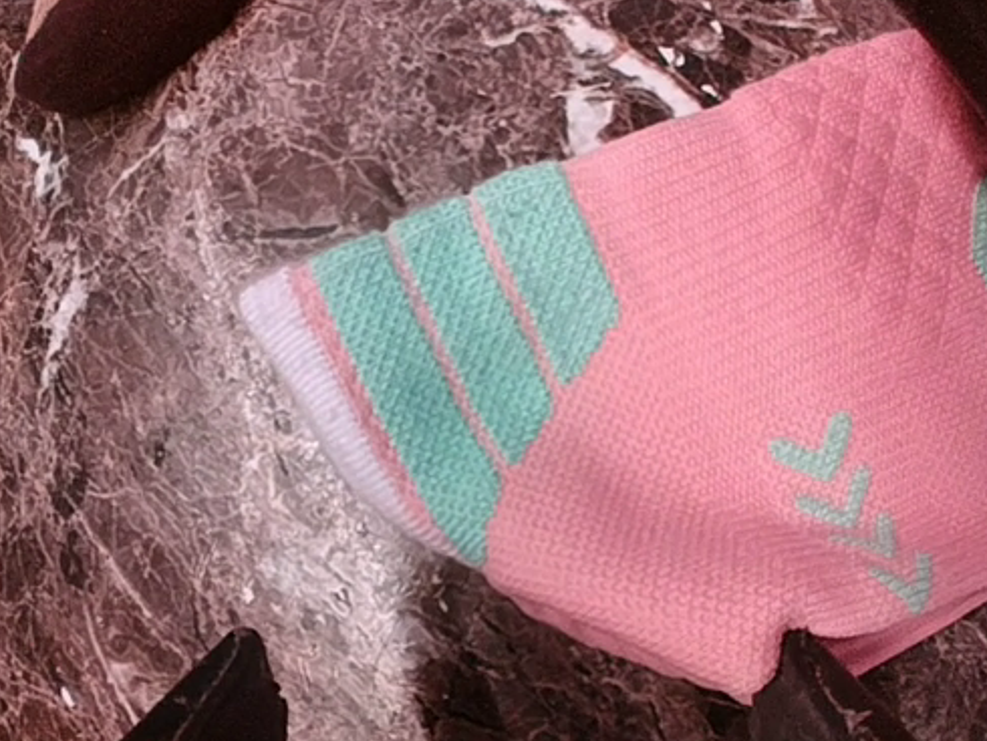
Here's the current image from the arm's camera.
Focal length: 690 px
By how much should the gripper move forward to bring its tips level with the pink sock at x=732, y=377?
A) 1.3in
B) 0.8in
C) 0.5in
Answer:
A
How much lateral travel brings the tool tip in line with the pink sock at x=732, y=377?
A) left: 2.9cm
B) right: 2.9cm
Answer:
B
